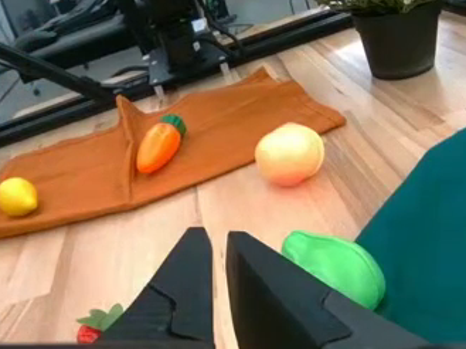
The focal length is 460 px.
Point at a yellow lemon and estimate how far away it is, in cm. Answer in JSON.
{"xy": [16, 193], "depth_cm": 50.2}
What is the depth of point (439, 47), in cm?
54.1
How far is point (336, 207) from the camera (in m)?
0.360
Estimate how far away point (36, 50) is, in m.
1.127
